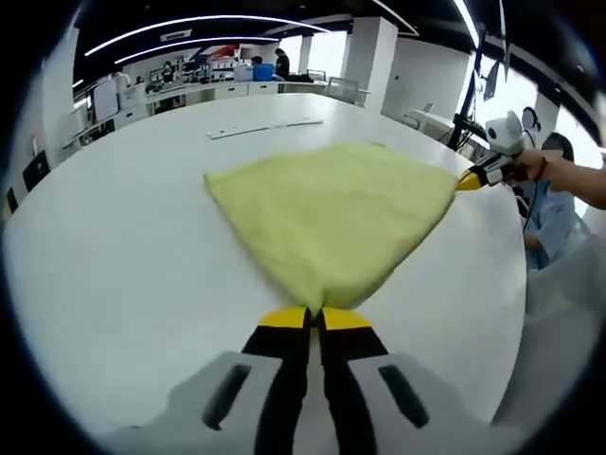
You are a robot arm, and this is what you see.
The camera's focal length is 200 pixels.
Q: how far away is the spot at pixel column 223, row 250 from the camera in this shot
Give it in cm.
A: 15.5 cm.
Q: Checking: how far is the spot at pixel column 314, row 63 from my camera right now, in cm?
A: 442.7 cm.
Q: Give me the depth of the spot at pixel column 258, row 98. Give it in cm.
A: 75.4 cm.
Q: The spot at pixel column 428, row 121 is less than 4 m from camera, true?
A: Yep.
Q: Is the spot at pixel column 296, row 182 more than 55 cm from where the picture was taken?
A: Nope.
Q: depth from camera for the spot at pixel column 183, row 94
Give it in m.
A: 1.368 m.
